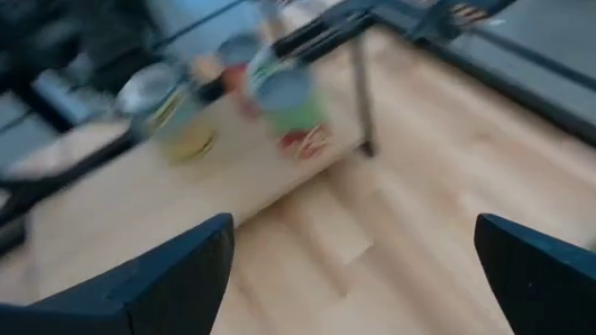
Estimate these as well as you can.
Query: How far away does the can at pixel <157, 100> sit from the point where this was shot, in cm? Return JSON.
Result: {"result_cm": 38.6}
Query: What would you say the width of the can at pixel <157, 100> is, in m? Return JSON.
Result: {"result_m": 0.074}
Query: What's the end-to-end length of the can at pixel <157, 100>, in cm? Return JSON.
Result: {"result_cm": 11.8}
